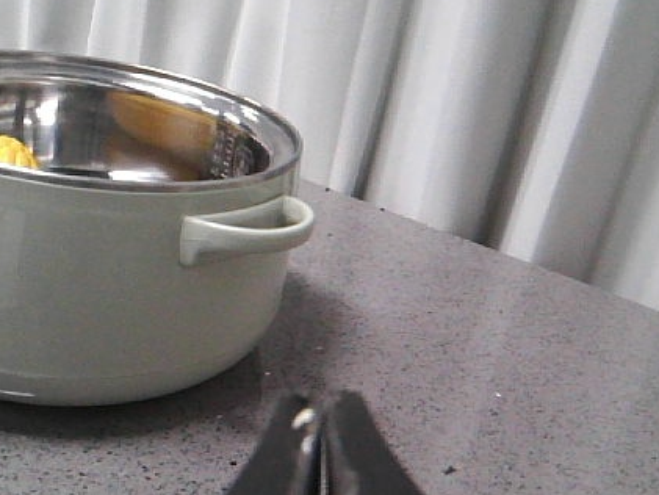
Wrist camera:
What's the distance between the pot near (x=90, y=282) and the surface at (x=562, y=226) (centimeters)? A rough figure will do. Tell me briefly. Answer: My estimate is 50 cm.
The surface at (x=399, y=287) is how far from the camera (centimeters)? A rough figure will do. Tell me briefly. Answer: Depth: 63 cm.
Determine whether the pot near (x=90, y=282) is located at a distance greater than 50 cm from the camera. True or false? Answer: false
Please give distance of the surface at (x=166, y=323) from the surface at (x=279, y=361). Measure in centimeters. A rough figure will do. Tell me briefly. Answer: Looks like 13 cm.
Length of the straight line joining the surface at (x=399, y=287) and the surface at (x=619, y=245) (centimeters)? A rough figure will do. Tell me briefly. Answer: Around 24 cm.
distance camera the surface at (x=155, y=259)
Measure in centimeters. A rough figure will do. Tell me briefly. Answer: Looks like 36 cm.
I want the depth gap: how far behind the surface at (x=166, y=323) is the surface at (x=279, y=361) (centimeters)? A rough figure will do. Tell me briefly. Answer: It's 11 cm deeper.
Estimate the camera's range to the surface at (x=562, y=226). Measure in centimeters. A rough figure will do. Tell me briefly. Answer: Looks like 72 cm.
